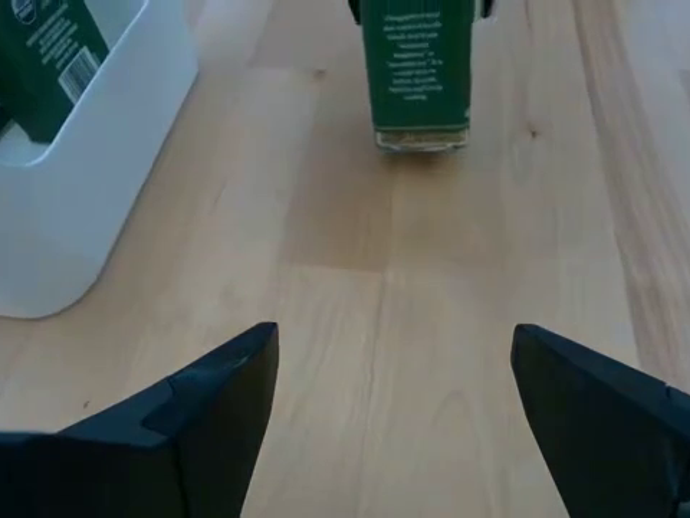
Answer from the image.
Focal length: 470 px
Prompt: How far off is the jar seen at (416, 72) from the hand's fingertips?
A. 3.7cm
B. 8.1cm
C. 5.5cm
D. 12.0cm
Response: D

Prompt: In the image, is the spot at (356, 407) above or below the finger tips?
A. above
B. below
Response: B

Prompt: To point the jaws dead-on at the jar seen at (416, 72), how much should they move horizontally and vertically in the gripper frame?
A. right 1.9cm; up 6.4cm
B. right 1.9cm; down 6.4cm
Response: A

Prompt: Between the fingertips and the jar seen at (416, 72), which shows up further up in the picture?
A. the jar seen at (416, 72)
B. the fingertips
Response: A

